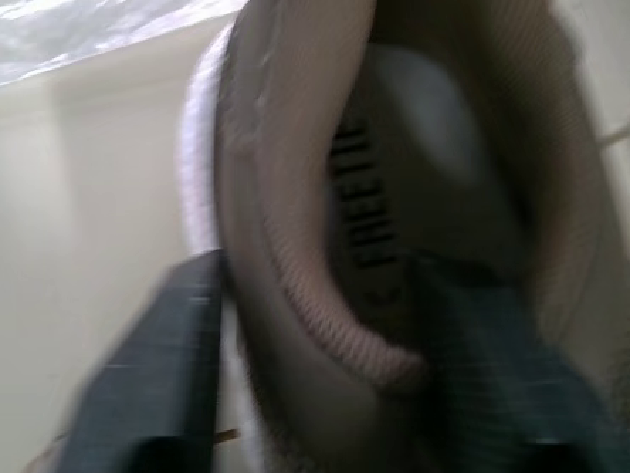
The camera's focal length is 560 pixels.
Depth estimate for the spot at pixel (447,313), please.
=> 7.8 cm
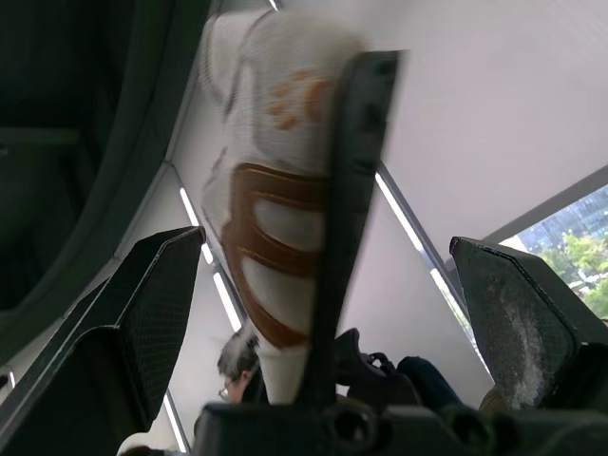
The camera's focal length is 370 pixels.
Depth estimate for the spot at pixel (149,404), please.
=> 7.1 cm
